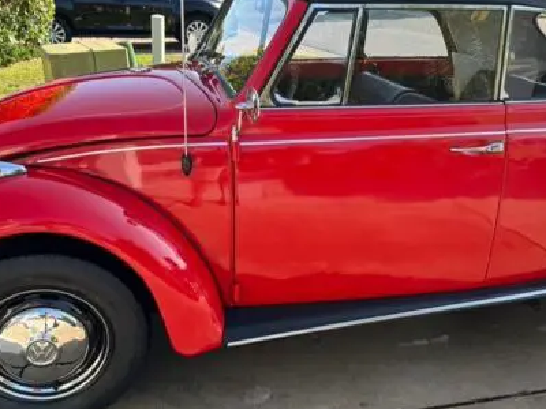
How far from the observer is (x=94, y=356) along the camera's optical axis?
2.75 metres

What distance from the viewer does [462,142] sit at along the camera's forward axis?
9.36 ft

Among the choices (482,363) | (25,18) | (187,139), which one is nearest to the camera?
(187,139)

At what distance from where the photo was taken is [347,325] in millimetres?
2875

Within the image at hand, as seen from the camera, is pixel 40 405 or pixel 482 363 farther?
pixel 482 363

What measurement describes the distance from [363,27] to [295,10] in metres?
0.31

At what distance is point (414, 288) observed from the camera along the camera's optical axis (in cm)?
305

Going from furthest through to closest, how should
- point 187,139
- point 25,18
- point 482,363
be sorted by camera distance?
point 25,18
point 482,363
point 187,139

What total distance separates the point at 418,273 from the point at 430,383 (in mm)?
530

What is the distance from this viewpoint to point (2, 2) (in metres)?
5.56

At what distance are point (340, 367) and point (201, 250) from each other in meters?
0.96

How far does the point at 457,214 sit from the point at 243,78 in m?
1.12

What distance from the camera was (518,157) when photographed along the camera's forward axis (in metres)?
2.92

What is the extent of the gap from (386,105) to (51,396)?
6.05 ft

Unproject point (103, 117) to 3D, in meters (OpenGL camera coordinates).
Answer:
(-0.70, 0.36, -2.73)

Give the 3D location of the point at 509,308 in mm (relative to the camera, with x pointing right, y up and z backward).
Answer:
(1347, -593, -3747)

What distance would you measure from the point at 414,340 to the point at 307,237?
3.33ft

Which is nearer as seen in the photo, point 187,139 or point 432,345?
point 187,139

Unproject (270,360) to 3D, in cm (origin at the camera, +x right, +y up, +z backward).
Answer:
(-1, -76, -324)

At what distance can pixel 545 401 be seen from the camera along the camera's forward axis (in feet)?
9.70

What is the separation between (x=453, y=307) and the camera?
301 cm

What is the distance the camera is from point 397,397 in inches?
117
